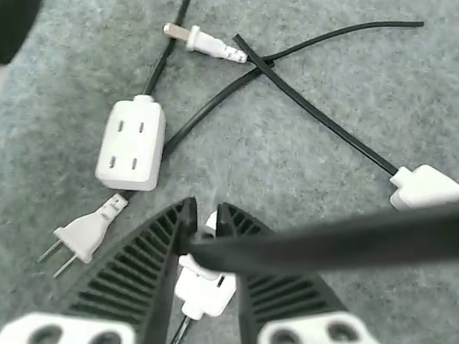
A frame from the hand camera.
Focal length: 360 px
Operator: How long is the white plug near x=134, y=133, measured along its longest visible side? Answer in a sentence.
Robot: I make the white plug near x=134, y=133 about 2.3 inches.
